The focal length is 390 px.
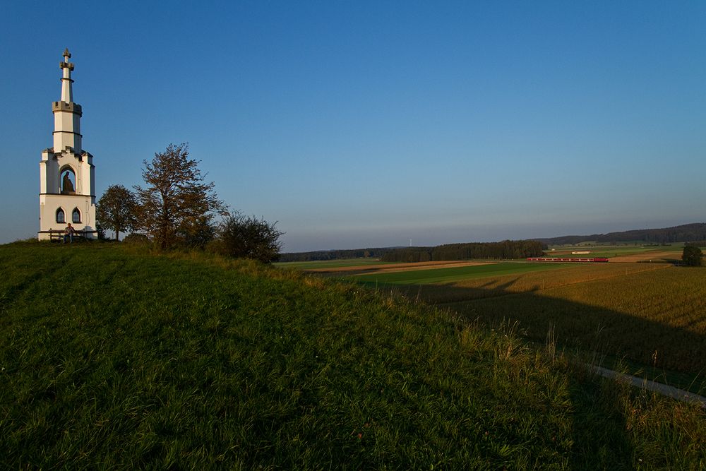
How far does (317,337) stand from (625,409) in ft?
15.6

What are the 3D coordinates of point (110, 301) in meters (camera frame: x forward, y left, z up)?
(8.25, 5.09, -1.39)

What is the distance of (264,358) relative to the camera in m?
5.79

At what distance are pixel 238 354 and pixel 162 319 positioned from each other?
2.23 m

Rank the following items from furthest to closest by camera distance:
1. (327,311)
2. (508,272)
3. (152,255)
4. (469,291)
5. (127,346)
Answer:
1. (508,272)
2. (469,291)
3. (152,255)
4. (327,311)
5. (127,346)

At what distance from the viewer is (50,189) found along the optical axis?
27.8 metres

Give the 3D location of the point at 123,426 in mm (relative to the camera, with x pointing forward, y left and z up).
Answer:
(4000, 2330, -1946)

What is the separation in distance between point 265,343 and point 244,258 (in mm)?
13354

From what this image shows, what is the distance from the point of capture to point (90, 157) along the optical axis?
95.7 feet

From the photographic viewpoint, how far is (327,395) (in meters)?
5.04

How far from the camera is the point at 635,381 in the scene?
400 inches

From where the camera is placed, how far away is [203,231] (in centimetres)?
2845

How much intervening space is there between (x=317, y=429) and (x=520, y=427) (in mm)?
2503

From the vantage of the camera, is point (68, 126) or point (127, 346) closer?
point (127, 346)

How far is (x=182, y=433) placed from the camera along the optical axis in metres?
3.98

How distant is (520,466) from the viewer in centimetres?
405

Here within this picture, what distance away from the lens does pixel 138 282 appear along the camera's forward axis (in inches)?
408

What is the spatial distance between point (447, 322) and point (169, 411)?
6661 mm

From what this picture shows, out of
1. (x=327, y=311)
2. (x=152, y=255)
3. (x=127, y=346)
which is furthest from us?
(x=152, y=255)

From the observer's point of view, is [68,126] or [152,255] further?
[68,126]

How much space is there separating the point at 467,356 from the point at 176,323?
524 centimetres

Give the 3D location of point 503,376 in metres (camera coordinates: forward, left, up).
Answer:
(6.23, -2.38, -2.23)

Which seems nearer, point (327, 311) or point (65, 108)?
point (327, 311)
